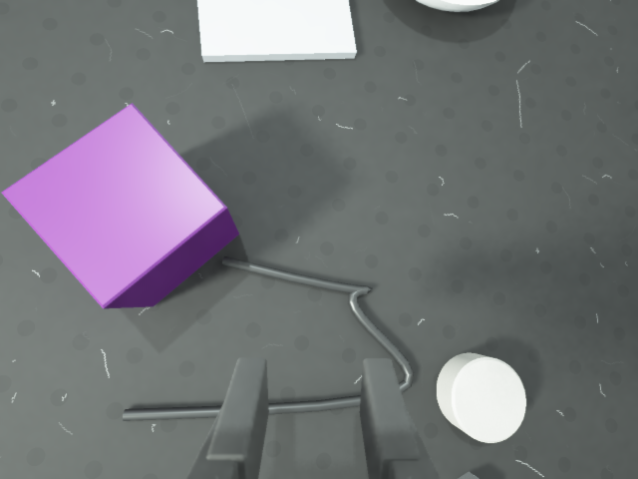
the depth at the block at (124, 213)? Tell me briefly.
The camera sees the block at (124, 213) at a depth of 14.4 cm.
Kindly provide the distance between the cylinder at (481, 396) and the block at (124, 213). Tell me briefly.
The real-world distance between the cylinder at (481, 396) and the block at (124, 213) is approximately 20.0 cm.
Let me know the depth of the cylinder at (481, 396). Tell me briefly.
The z-distance from the camera to the cylinder at (481, 396) is 19.3 cm.
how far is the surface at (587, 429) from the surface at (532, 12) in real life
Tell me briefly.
The real-world distance between the surface at (532, 12) and the surface at (587, 429) is approximately 29.5 cm.
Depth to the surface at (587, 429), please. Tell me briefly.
The distance between the lens and the surface at (587, 429) is 21.9 cm.
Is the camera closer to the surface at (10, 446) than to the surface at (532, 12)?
Yes
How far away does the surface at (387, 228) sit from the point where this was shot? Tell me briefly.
The range from the camera to the surface at (387, 228) is 22.4 cm.
